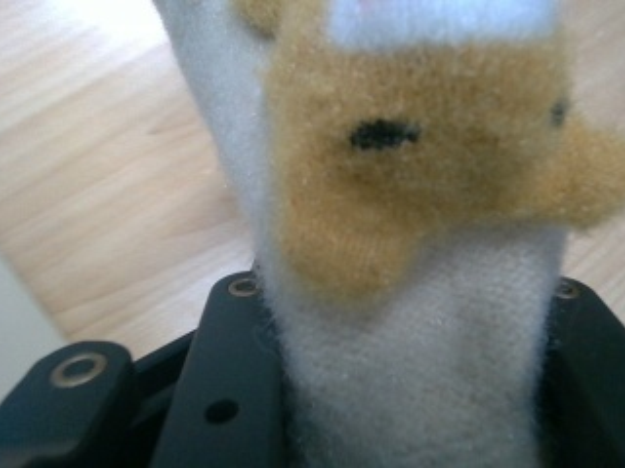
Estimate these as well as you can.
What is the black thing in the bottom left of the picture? It is part of the robot's gripper, with round metal-rimmed holes in it.
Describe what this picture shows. A close-up view shows a fuzzy light grey knitted item with a tan patch and dark markings between black gripper jaws, above a light wood-look surface.
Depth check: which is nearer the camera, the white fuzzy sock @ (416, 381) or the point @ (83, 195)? the white fuzzy sock
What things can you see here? There is a fuzzy grey and tan knitted item, a pair of black gripper jaws, a light wood-look surface and part of a pale object at the left edge.
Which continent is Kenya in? Kenya is in Africa.
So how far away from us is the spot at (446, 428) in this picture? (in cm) 6.2 centimetres
